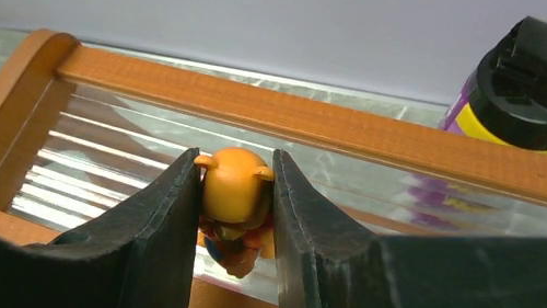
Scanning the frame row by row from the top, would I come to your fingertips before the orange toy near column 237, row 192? yes
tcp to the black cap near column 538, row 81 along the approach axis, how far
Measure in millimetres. 68 mm
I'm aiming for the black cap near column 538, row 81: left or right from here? right
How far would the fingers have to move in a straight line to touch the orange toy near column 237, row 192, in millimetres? 21 mm
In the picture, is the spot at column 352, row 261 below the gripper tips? yes
